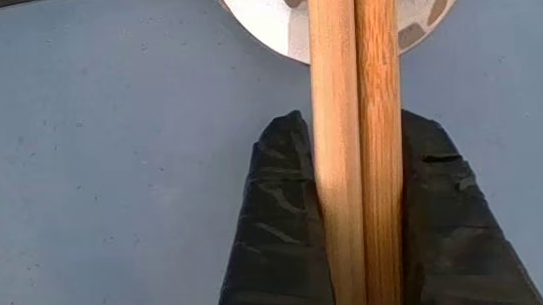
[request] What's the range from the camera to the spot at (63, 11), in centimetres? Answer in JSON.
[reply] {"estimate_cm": 11.8}
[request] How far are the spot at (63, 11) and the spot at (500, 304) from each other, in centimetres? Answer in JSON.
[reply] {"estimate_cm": 8.9}
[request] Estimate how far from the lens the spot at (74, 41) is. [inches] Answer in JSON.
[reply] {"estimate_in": 4.7}
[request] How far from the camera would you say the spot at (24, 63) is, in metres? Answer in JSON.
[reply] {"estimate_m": 0.117}
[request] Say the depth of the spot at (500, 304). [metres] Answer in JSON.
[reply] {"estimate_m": 0.082}
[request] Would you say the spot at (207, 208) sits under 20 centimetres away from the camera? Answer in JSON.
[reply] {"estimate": true}
